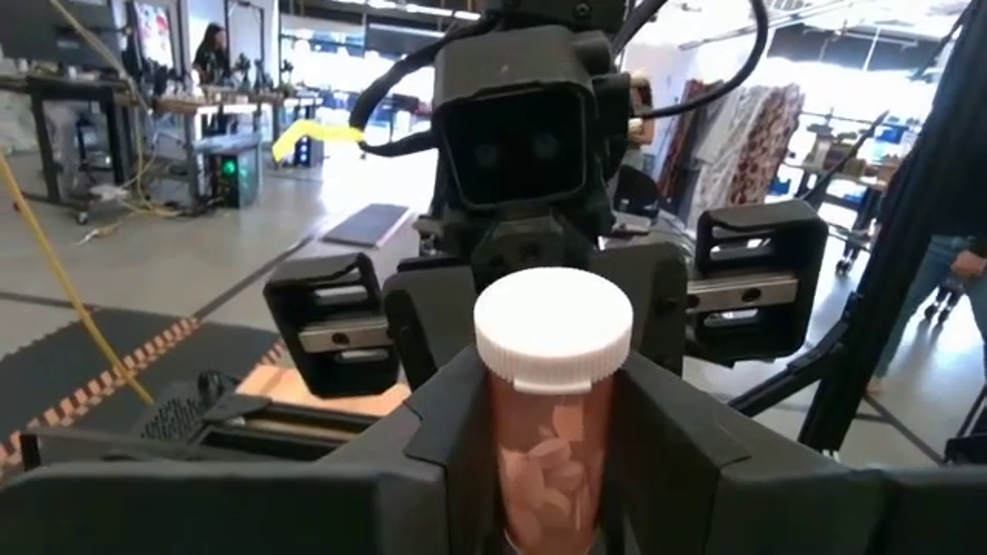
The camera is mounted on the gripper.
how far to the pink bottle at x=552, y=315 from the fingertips Around 29 mm.
